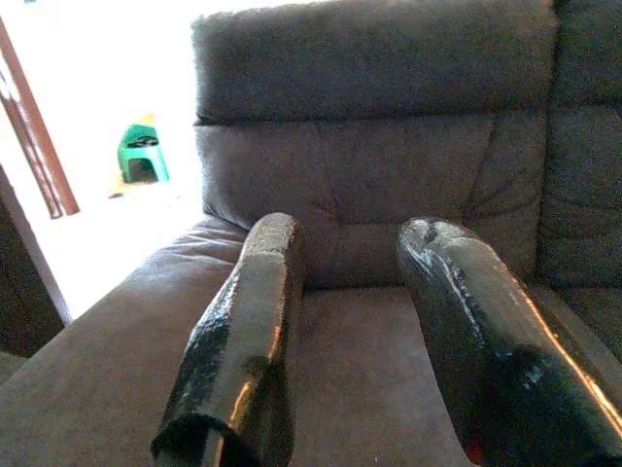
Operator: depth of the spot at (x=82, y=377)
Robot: 41.4 centimeters
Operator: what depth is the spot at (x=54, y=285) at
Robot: 109.1 centimeters
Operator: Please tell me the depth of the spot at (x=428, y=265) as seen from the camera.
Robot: 7.8 centimeters
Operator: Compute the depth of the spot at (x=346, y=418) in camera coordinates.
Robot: 48.5 centimeters
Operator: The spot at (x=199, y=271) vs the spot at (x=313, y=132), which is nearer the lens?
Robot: The spot at (x=199, y=271)
